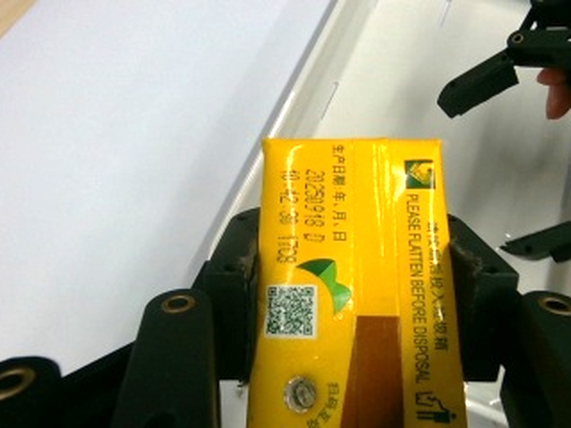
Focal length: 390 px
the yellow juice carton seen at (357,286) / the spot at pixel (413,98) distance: 0.238 metres
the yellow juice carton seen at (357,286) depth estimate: 0.078 metres
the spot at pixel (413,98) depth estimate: 0.279 metres
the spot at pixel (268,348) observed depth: 0.075 metres
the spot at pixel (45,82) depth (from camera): 0.300 metres
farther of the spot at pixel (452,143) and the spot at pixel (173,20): The spot at pixel (173,20)
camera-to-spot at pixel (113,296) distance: 0.242 metres
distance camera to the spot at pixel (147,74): 0.303 metres
